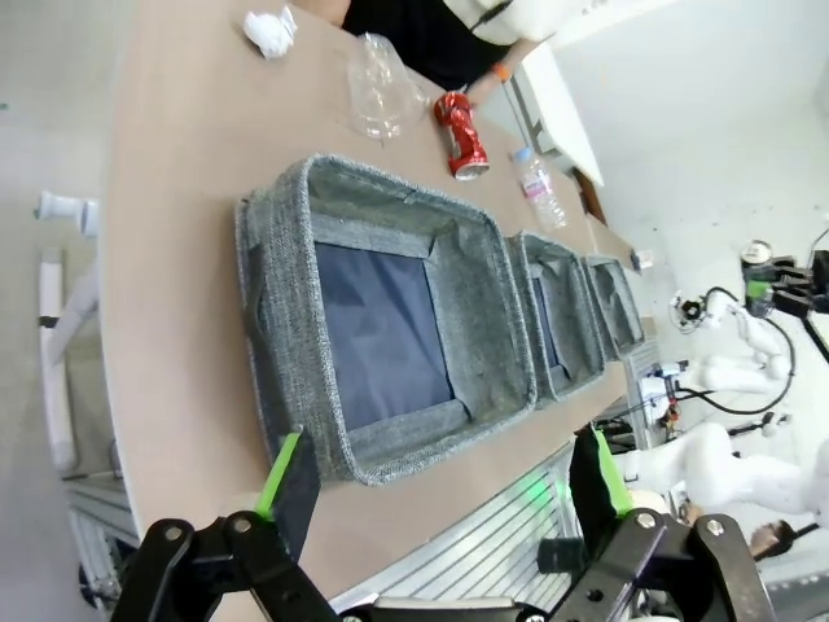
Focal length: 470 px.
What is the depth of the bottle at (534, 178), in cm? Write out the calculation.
Actual size ≈ 16.3 cm
Endpoints: (523, 150), (554, 227)
Apparent size = √((554 - 523)² + (227 - 150)²) = 83 px
Depth = focal length · actual size / apparent size = 470 · 16.3 / 83 = 92.3 cm
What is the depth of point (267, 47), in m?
0.386
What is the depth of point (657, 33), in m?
2.635
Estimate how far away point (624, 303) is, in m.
1.056
